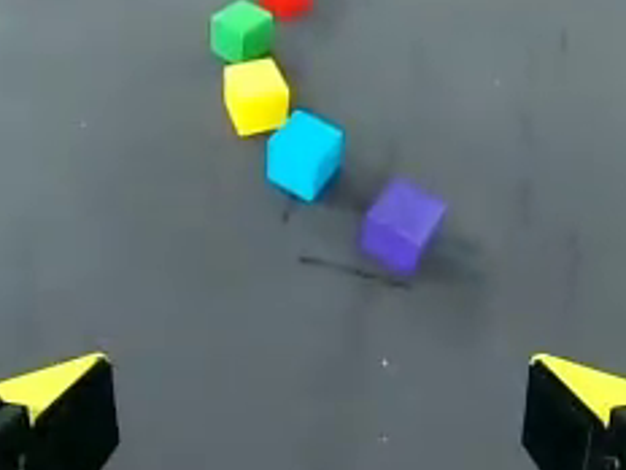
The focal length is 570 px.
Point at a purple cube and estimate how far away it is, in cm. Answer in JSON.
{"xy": [403, 222], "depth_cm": 26.9}
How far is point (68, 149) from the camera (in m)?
0.315
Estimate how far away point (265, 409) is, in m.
0.230
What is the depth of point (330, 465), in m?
0.216
